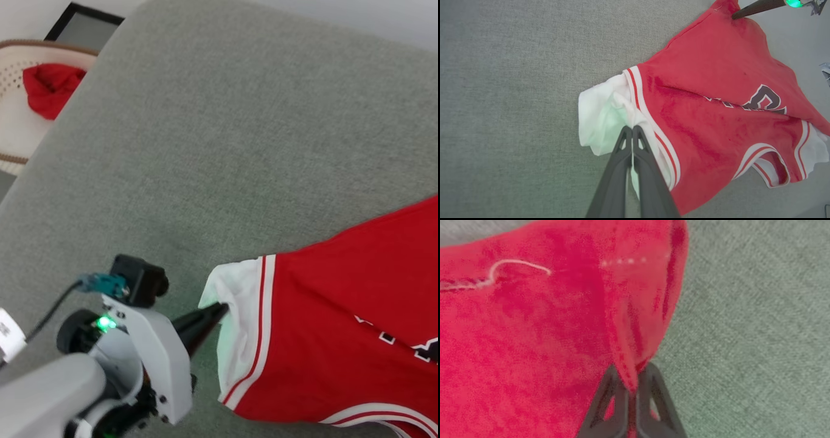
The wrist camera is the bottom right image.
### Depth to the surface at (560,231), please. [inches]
4.1 in.

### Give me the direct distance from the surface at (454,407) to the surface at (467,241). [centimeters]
I'd say 5.0 cm.

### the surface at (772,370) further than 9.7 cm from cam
yes

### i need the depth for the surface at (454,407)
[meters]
About 0.110 m from the camera.

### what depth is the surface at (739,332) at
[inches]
Maybe 4.9 in.

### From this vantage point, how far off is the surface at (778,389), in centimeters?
That's 12.7 cm.

